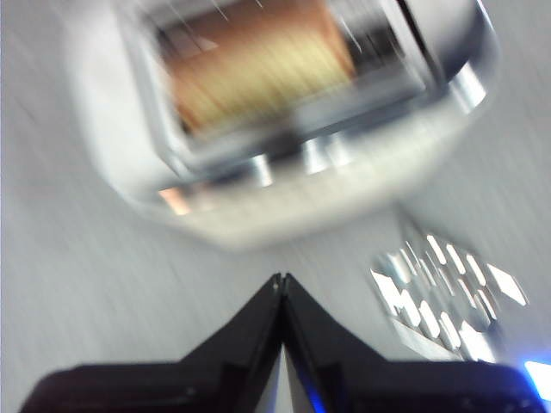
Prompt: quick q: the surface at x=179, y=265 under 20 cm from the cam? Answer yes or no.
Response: No

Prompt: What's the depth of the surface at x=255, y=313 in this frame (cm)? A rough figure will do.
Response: 10 cm or so.

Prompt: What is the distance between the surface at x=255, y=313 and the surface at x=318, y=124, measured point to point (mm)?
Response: I'd say 143 mm.

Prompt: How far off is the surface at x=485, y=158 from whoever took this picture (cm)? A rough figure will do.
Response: Estimated at 38 cm.

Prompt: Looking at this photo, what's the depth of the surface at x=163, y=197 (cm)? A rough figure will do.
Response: Depth: 22 cm.

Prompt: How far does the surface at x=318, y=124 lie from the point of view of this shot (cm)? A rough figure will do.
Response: Looks like 22 cm.

